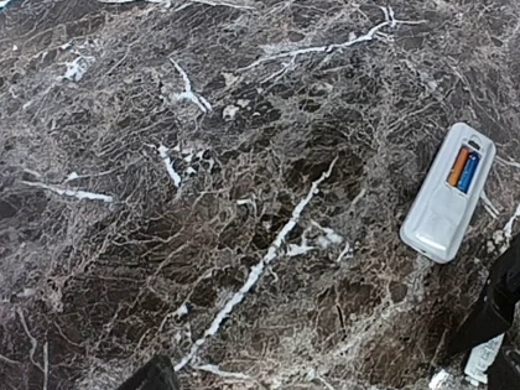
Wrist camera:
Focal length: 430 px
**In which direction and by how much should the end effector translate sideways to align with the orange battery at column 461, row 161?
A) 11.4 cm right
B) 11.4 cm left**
A) 11.4 cm right

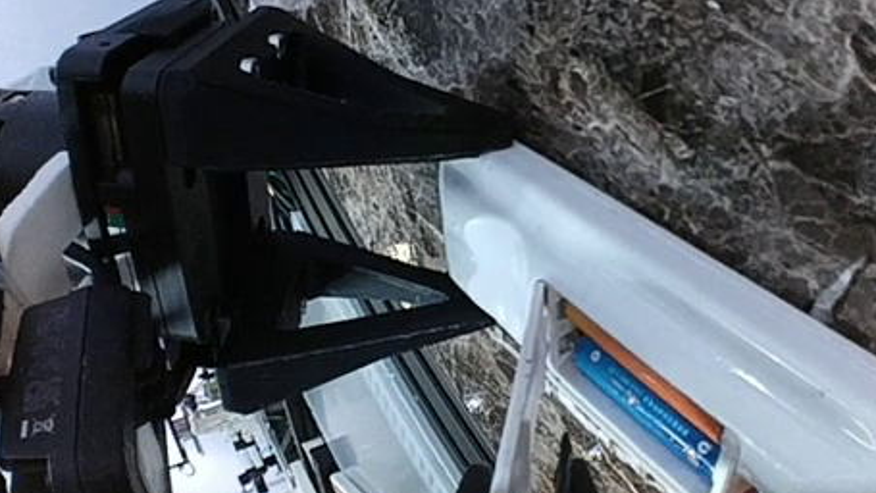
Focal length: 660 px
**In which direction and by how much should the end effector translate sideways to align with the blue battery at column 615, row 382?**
1.7 cm right

